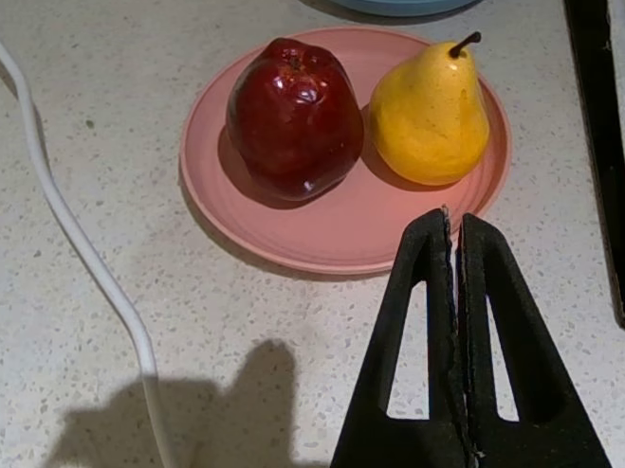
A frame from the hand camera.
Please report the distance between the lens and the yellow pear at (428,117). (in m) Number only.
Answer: 0.319
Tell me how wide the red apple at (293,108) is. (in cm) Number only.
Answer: 6.4
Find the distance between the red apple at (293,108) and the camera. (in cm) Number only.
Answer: 28.9
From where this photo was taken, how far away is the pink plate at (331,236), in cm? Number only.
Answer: 33.4
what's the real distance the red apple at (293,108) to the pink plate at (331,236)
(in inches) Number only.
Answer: 3.0
